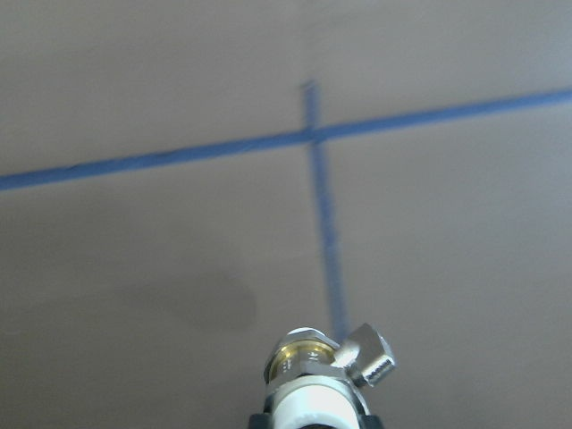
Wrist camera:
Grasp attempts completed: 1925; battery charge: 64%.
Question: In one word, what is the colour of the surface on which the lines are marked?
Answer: Grey

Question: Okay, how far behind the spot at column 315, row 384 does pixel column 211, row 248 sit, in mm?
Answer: ~120mm

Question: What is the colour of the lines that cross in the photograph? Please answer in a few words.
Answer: They are blue.

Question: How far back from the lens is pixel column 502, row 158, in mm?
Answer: ~308mm

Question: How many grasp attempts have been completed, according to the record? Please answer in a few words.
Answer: 1925 grasp attempts

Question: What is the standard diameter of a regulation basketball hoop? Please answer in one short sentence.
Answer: A regulation basketball hoop has an inner diameter of about 45.7 centimetres (18 inches).

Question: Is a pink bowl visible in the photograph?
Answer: No, there is none.

